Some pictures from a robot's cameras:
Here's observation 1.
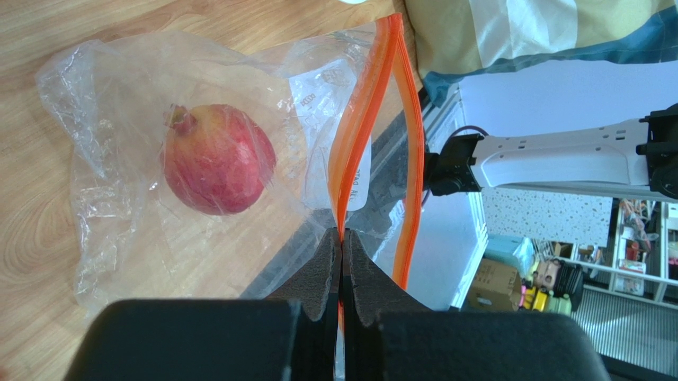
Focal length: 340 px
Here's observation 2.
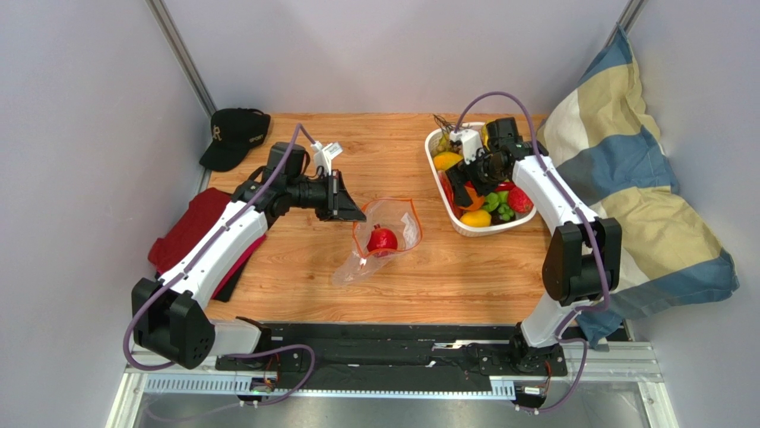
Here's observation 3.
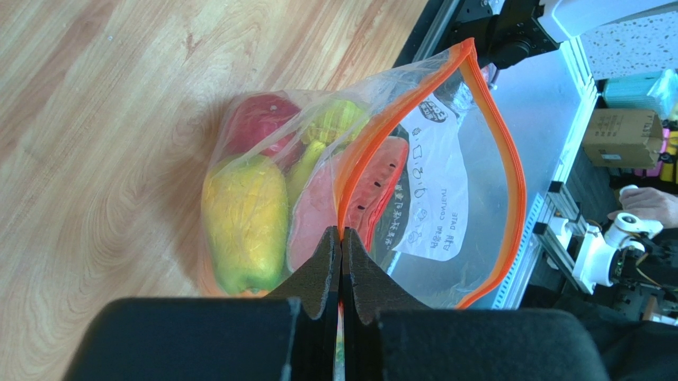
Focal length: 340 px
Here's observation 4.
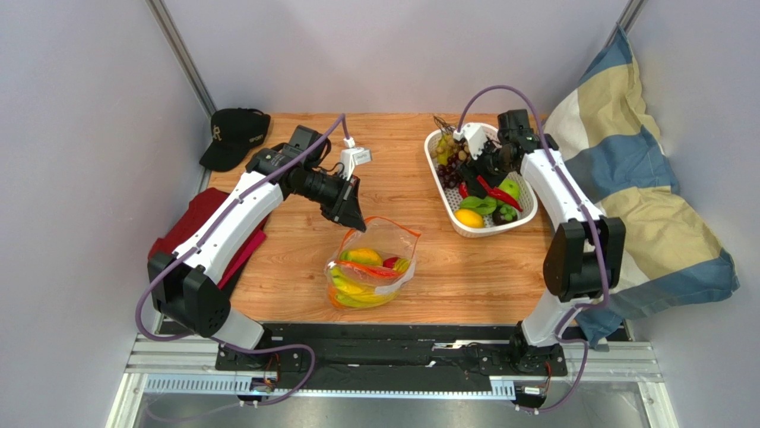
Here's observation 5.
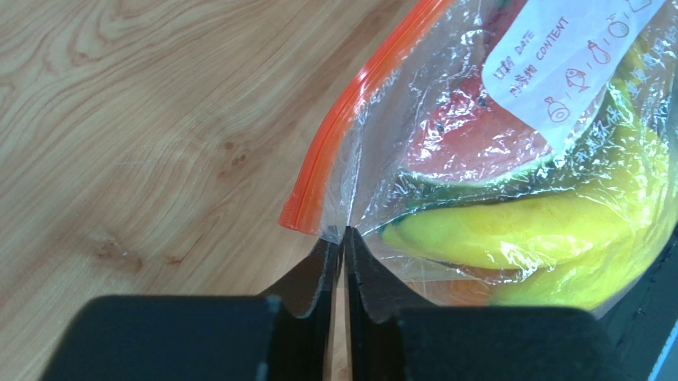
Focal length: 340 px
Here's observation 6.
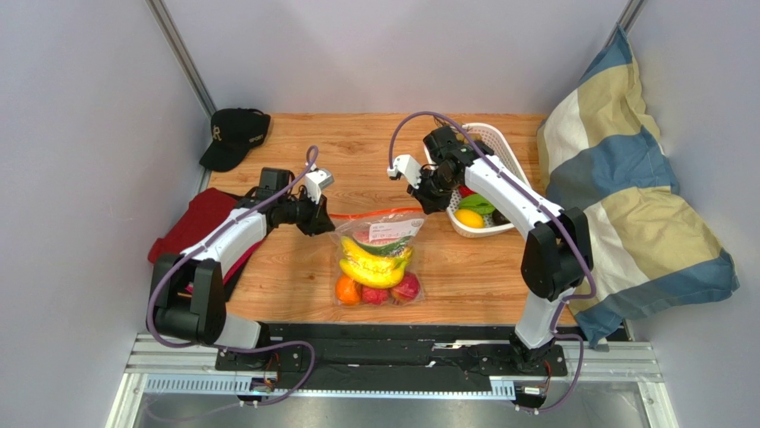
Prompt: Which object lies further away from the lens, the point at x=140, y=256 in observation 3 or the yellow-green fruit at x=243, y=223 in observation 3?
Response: the point at x=140, y=256 in observation 3

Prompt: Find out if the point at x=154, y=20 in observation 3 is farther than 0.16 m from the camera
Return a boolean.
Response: true

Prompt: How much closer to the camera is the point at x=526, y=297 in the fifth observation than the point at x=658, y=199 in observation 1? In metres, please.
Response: 0.20 m

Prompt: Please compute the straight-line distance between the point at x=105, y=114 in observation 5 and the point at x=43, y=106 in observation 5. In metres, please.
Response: 0.03 m

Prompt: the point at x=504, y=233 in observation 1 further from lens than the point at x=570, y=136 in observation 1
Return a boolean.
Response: true

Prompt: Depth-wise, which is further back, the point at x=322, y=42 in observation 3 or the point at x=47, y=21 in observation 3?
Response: the point at x=322, y=42 in observation 3

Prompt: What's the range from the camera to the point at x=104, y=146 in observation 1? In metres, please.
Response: 0.27 m

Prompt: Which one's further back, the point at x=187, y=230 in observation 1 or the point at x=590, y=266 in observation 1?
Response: the point at x=590, y=266 in observation 1

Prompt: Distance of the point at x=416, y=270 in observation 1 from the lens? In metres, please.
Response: 0.72 m

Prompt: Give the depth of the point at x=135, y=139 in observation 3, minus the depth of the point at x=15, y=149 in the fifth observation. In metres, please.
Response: 0.10 m

